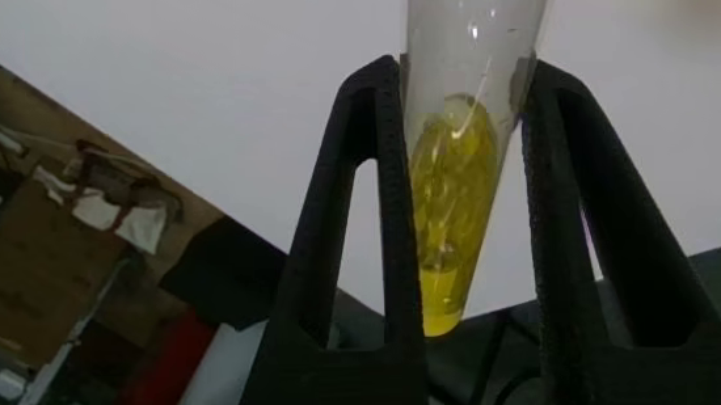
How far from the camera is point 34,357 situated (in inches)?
88.54

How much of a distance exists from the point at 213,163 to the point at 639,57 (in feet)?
0.781

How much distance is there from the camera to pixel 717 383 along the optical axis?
0.078m

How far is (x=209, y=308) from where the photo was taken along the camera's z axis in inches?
92.09

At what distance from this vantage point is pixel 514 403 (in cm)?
232.8

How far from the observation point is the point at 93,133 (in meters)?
2.189

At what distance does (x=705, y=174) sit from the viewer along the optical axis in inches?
11.71

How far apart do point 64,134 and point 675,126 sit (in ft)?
7.070

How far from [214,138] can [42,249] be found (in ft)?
6.805

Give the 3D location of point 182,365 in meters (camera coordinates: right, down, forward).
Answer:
(-0.514, 0.466, 2.542)

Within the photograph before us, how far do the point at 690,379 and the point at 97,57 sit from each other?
361 millimetres

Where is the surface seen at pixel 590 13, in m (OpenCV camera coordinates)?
(0.072, -0.059, 0.257)

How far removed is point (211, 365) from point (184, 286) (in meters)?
0.250

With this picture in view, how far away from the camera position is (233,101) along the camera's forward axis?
1.239 ft

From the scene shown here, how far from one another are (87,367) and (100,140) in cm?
165.9

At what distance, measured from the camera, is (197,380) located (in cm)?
240.7

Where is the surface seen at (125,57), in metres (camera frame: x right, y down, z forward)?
(-0.107, -0.067, 0.384)

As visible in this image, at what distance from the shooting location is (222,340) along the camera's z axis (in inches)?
97.62
